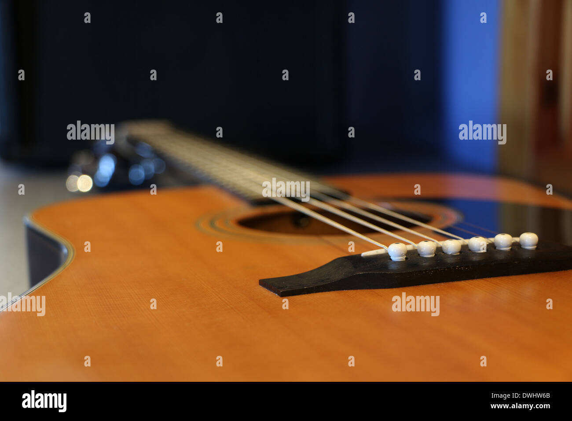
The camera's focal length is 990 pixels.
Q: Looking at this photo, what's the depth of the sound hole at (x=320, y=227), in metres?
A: 0.505
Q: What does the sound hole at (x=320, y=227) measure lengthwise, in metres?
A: 0.097
